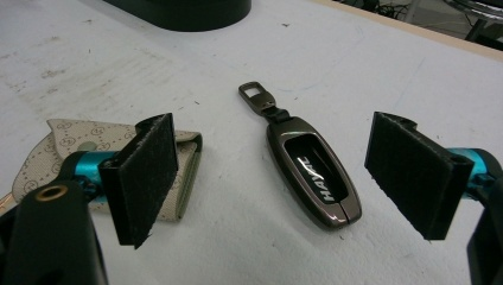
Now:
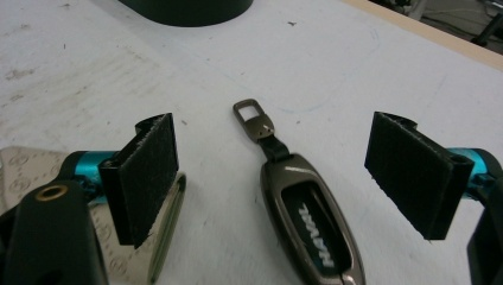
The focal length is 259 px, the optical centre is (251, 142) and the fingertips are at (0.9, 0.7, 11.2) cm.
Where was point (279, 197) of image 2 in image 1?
[283, 148]
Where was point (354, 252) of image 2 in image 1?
[350, 188]
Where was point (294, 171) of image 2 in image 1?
[296, 129]
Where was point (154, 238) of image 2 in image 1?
[178, 182]
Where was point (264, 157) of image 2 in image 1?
[268, 124]
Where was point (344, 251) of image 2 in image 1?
[342, 188]
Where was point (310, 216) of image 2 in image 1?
[311, 165]
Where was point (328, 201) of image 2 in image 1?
[327, 152]
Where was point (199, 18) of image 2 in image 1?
[204, 24]
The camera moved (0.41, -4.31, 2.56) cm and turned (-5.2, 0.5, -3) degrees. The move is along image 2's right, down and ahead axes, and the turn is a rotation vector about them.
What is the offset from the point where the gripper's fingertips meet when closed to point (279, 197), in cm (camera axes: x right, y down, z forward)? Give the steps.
Match in image 1: (283, 148)
Lens distortion: small
With the camera's turn undone = (283, 148) rotated by (5.2, -0.5, 3) degrees = (281, 126)
Parallax in y = 126 − 197 = -71 px
Pixels from centre = 126 − 142 = -16 px
Depth = (focal length × move down − pixels from centre × move ahead) ÷ parallax = (259 × (-4.31) − (-16) × 2.56) ÷ (-71) = (-1116.29 − (-40.96)) ÷ (-71) = -1075.33 ÷ (-71) = 15.1 cm
Right of the camera = (x − centre x) × depth ÷ focal length = (279 − 251) × 15.1 ÷ 259 = 1.6 cm
Down from the camera = (y − centre y) × depth ÷ focal length = (197 − 142) × 15.1 ÷ 259 = 3.2 cm
Offset = (right, down, depth) − fingertips = (1.6, 3.2, 15.1) − (0.9, 0.7, 11.2) = (0.7, 2.5, 3.9) cm
Between the fingers? no
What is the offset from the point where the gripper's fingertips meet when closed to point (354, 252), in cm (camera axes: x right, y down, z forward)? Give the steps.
Match in image 1: (350, 188)
Lens distortion: small
With the camera's turn undone = (350, 188) rotated by (5.2, -0.5, 3) degrees = (344, 169)
Parallax in y = 169 − 252 = -83 px
Pixels from centre = 169 − 142 = 27 px
Depth = (focal length × move down − pixels from centre × move ahead) ÷ parallax = (259 × (-4.31) − 27 × 2.56) ÷ (-83) = (-1116.29 − 69.12) ÷ (-83) = -1185.41 ÷ (-83) = 14.3 cm
Right of the camera = (x − centre x) × depth ÷ focal length = (354 − 251) × 14.3 ÷ 259 = 5.7 cm
Down from the camera = (y − centre y) × depth ÷ focal length = (252 − 142) × 14.3 ÷ 259 = 6.1 cm
Offset = (right, down, depth) − fingertips = (5.7, 6.1, 14.3) − (0.9, 0.7, 11.2) = (4.8, 5.4, 3.1) cm
Between the fingers? no
